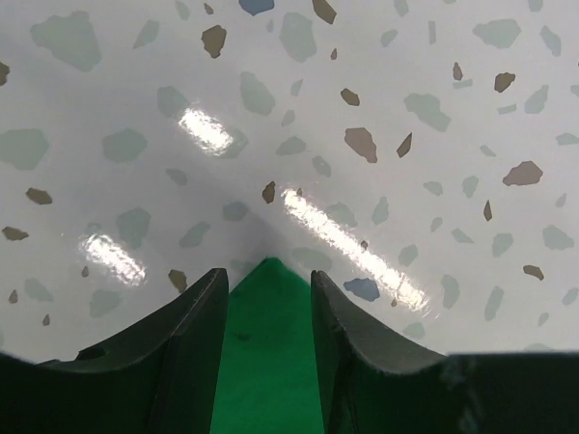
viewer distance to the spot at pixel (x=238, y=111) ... 0.172 meters
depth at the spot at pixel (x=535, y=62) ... 0.187 meters
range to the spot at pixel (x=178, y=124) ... 0.169 meters
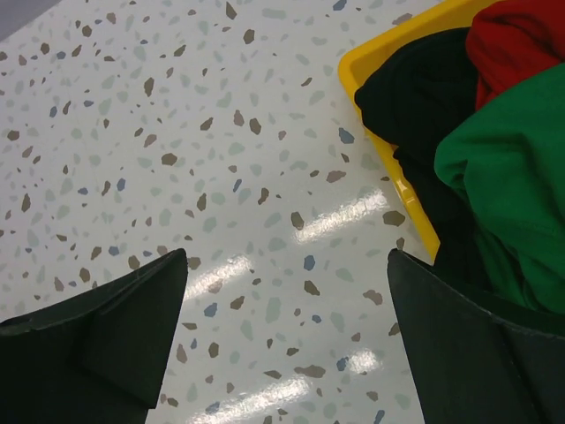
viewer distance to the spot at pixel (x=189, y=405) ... 0.372 meters
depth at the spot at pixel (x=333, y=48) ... 0.383 meters
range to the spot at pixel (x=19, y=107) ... 0.482 meters
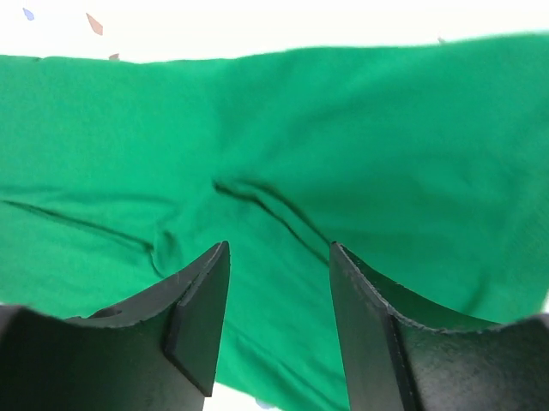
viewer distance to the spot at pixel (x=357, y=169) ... 0.173 meters
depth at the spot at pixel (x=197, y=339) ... 0.095 meters
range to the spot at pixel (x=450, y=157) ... 0.157 meters
